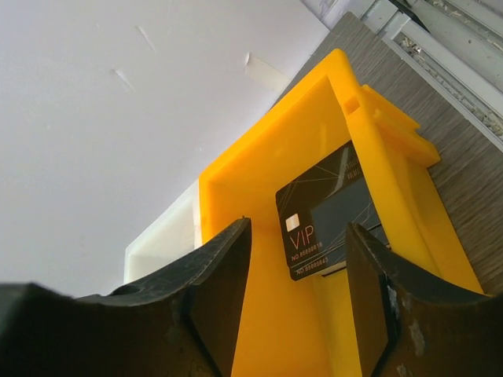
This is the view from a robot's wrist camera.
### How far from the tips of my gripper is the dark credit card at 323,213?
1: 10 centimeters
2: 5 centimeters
2: 5 centimeters

